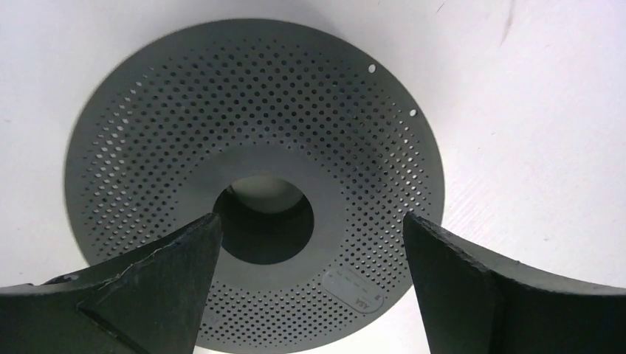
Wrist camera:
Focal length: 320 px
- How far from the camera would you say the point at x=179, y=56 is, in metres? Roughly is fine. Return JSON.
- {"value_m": 0.16}
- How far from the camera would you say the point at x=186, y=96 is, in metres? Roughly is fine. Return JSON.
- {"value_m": 0.16}
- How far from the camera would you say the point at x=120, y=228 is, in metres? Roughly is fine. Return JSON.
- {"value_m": 0.19}
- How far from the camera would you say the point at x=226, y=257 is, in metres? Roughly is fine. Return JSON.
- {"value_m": 0.19}
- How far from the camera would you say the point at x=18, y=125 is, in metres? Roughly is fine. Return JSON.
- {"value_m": 0.22}
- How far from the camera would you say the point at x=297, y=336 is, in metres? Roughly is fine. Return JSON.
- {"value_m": 0.21}
